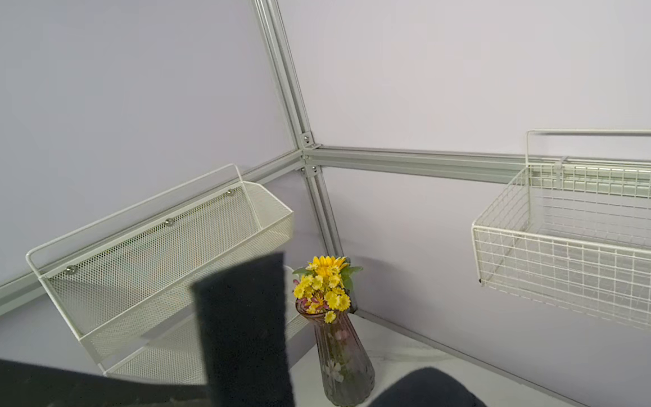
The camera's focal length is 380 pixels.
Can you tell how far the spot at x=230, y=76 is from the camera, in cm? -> 73.8 cm
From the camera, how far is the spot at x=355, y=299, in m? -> 0.974 m
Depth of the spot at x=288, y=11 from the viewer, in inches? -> 28.7 in
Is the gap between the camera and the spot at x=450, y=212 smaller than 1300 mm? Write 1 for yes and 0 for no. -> 1
